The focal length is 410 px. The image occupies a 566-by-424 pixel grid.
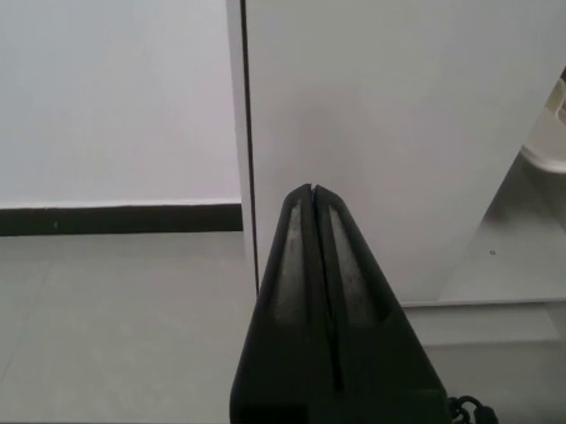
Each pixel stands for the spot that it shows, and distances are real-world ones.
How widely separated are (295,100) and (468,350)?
0.638m

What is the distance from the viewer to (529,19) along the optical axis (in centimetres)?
32.1

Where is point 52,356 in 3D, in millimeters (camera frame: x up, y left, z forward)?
(-261, 416, 725)

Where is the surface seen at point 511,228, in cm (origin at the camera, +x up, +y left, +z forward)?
(-2.9, -41.5, 74.2)

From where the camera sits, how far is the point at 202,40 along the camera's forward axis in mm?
632

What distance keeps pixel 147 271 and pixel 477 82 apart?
2.328 feet

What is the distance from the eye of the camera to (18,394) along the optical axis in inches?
26.75

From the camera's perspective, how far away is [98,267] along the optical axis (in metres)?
0.850

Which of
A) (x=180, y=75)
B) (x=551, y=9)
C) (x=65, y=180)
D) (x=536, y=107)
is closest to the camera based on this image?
(x=551, y=9)

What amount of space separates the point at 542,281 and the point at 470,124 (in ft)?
1.391

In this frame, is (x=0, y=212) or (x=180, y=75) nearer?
(x=180, y=75)

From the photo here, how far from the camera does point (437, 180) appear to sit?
43.9 cm

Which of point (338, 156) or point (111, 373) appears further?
point (111, 373)

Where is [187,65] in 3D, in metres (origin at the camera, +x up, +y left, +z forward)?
(0.237, 0.155, 0.659)

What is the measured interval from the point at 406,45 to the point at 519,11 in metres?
0.088

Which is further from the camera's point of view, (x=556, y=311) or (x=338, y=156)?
(x=556, y=311)

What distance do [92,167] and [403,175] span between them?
624 mm

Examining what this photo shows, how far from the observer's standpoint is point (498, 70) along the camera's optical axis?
1.149ft

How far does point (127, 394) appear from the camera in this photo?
2.249 feet

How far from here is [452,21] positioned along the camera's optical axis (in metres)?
0.317

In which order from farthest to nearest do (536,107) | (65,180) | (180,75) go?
(65,180), (180,75), (536,107)

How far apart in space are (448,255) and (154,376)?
52.7 cm

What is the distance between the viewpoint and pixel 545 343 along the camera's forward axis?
0.777 metres
